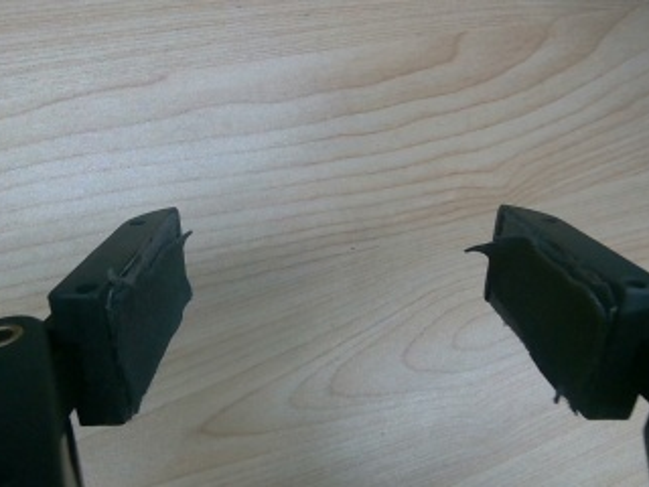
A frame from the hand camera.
Question: Which is nearer to the camera, would you say: point column 339, row 382 or point column 337, row 37?
Answer: point column 339, row 382

Question: Estimate the camera's range to point column 455, row 289. I need it in centimetres.
Answer: 18.1

Question: Between point column 337, row 37 and point column 179, row 333, how far is it in centimetres?
Answer: 14.0

Question: Distance between point column 384, row 441 and point column 175, row 366 please
I need it in centimetres.
Answer: 8.0

